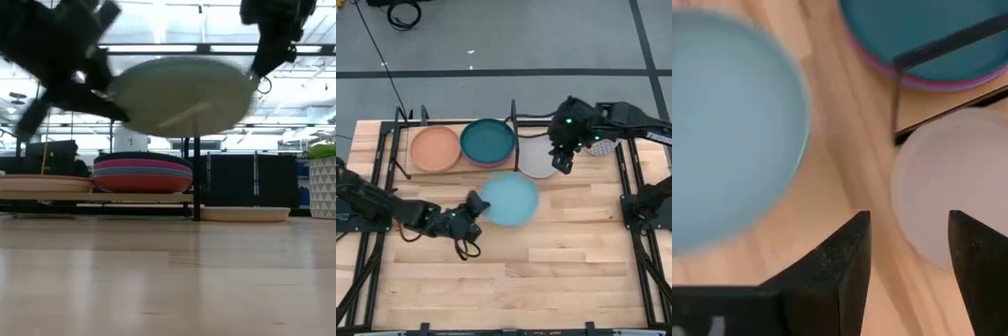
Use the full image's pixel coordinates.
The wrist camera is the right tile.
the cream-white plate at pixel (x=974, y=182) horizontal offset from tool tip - right by 93 mm
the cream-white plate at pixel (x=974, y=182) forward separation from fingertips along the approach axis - 230 mm
